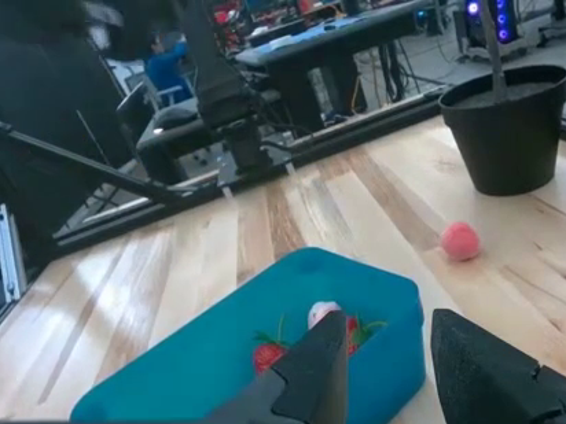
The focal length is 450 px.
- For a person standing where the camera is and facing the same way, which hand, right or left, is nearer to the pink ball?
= right
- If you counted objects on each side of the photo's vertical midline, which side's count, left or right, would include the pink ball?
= right
